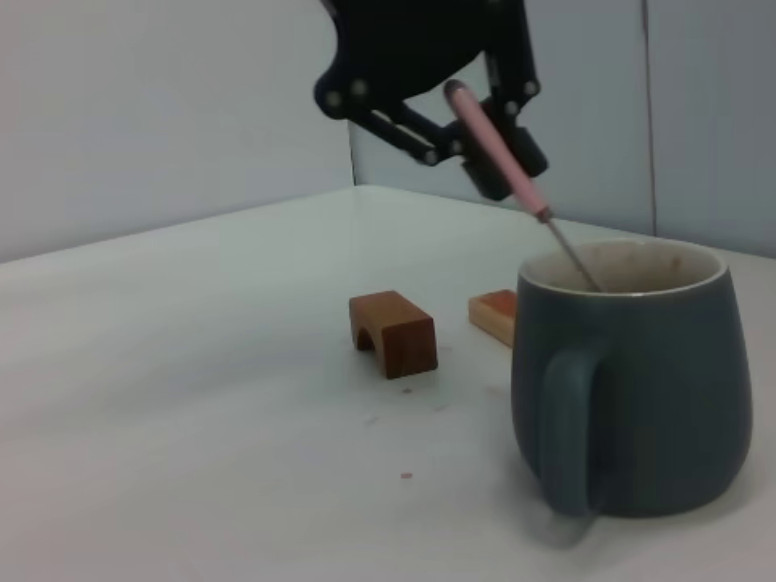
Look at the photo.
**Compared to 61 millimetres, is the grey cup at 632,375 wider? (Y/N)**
Y.

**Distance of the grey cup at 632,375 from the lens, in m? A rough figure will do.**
0.35 metres.

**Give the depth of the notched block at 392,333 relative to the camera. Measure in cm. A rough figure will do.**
51 centimetres.

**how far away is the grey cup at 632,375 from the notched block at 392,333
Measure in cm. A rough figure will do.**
18 centimetres.

